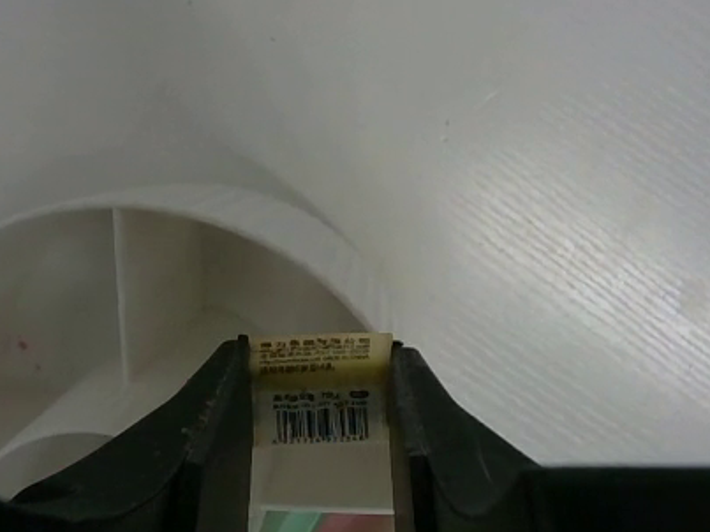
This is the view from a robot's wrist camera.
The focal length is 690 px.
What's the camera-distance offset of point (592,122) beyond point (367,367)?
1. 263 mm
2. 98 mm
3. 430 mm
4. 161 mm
2
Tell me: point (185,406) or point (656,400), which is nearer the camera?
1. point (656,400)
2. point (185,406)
2
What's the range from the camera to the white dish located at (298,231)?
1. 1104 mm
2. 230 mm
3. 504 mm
2
